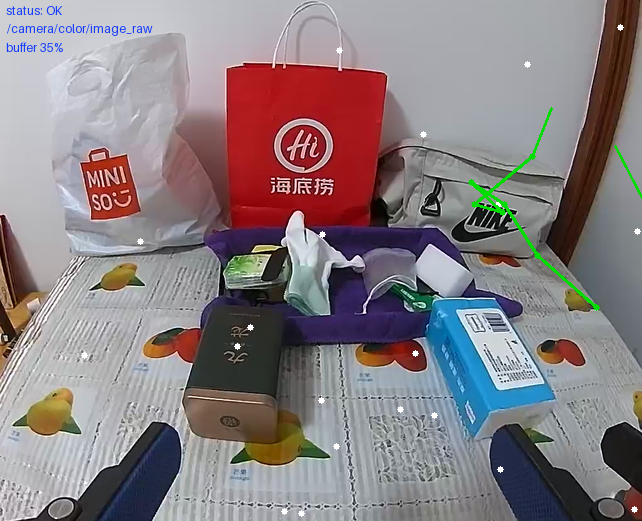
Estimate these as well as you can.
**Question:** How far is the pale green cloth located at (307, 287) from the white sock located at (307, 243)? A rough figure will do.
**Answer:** 7 cm

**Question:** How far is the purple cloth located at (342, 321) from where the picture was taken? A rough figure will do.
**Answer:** 42 cm

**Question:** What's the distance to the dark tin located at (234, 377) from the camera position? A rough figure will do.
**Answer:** 31 cm

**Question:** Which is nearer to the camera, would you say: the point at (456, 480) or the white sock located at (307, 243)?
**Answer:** The point at (456, 480)

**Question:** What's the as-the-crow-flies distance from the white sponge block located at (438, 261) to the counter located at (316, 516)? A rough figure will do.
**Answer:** 36 cm

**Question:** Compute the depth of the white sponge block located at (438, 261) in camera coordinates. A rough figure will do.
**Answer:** 51 cm

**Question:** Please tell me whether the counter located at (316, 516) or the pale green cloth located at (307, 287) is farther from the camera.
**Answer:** The pale green cloth

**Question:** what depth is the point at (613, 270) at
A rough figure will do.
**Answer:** 65 cm

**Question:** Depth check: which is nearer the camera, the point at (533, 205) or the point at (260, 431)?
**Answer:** The point at (260, 431)

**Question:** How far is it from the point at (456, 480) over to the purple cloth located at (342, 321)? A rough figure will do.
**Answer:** 21 cm

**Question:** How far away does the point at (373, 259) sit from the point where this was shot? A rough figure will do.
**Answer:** 56 cm

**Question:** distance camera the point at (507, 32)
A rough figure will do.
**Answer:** 58 cm

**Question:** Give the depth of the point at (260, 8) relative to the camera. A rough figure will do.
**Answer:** 54 cm

